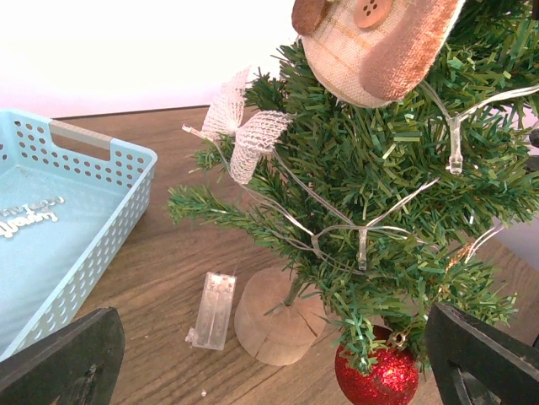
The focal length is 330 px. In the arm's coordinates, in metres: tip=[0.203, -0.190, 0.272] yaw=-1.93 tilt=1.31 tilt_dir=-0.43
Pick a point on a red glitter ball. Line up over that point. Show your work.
Red glitter ball: pixel (392, 381)
Where the gripper would land: below the image
Gap right in the image ≈ 0.088 m
Gap up in the image ≈ 0.024 m
Image right, in the arm's axes = (cos(yaw), sin(yaw)) = (cos(-1.93), sin(-1.93)) = (-0.352, -0.936)
Image up, in the arm's axes = (-sin(yaw), cos(yaw)) = (0.936, -0.352)
Move = gap right × image right + gap up × image up = 0.088 × (-0.352, -0.936) + 0.024 × (0.936, -0.352) = (-0.009, -0.091) m
New position = tip + move = (0.203, -0.190) + (-0.009, -0.091) = (0.194, -0.281) m
Length of the move = √((-0.009)² + (-0.091)²) = 0.091 m
Lined up already (within 0.02 m)? 0.091 ≥ 0.02, so no
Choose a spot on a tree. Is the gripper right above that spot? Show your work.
Tree: pixel (364, 158)
Where the gripper would land: below the image
Gap right in the image ≈ 0.048 m
Gap up in the image ≈ 0.098 m
Image right, in the arm's axes = (cos(yaw), sin(yaw)) = (cos(-1.93), sin(-1.93)) = (-0.352, -0.936)
Image up, in the arm's axes = (-sin(yaw), cos(yaw)) = (0.936, -0.352)
Move = gap right × image right + gap up × image up = 0.048 × (-0.352, -0.936) + 0.098 × (0.936, -0.352) = (0.075, -0.079) m
New position = tip + move = (0.203, -0.190) + (0.075, -0.079) = (0.278, -0.269) m
Length of the move = √(0.075² + (-0.079)²) = 0.109 m
Lined up (within 0.02 m)? 0.109 ≥ 0.02, so no
